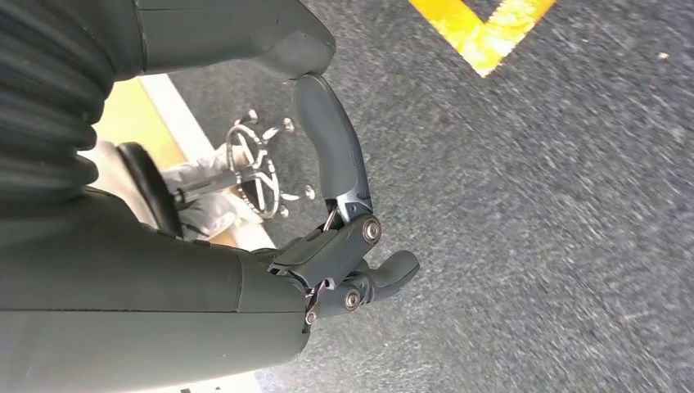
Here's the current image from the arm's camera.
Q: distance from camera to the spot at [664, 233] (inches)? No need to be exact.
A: 17
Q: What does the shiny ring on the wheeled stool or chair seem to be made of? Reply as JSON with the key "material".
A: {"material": "metal"}
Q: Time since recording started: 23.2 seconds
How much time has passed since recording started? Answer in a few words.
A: 23.2 seconds
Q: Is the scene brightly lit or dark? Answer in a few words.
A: Brightly lit
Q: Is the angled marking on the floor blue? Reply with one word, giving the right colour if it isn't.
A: Yellow
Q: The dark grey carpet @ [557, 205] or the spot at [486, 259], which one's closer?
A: dark grey carpet @ [557, 205]
